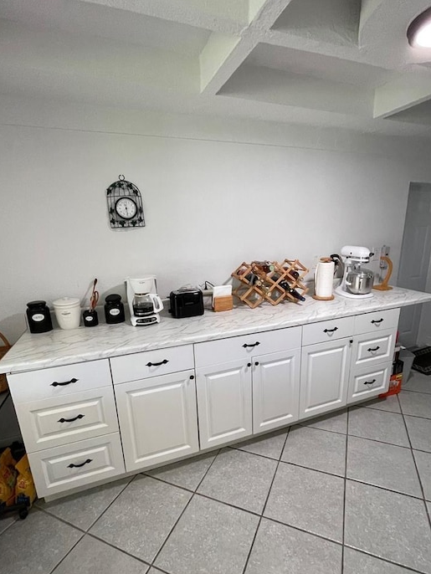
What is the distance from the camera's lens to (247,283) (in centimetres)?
227

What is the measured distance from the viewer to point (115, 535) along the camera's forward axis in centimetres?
147

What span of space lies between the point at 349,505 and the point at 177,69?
2668 millimetres

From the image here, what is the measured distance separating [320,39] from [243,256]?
1427 mm

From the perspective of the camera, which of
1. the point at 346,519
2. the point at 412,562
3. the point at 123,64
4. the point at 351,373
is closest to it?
the point at 412,562

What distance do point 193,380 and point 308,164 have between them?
79.2 inches

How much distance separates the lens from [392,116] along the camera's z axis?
2.31 meters

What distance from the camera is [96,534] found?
1.49m

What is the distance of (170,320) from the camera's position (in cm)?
201

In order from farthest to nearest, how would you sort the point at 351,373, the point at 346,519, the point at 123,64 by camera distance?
the point at 351,373, the point at 123,64, the point at 346,519

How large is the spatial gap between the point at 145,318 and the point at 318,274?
1411mm

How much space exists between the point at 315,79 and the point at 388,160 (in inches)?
49.3

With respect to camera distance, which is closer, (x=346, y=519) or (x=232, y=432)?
(x=346, y=519)

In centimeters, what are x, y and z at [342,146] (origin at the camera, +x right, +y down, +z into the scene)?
(112, -121, 263)

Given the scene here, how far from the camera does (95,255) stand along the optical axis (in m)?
2.11

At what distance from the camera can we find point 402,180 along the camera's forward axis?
2.90 metres

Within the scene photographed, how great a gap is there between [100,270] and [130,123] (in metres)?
0.99

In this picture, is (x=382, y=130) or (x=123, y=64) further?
(x=382, y=130)

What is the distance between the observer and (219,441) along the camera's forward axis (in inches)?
75.7

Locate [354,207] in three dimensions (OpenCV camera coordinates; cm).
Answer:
(132, -74, 279)

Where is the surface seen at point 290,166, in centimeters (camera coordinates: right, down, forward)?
(63, -98, 251)

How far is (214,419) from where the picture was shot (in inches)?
74.3

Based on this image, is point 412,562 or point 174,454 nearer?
point 412,562
